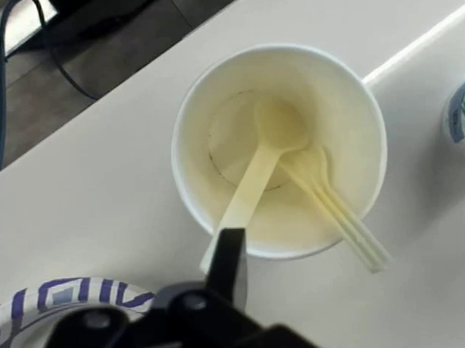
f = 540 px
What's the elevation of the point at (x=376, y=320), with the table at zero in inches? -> 0.0
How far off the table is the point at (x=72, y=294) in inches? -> 1.5
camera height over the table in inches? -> 13.0
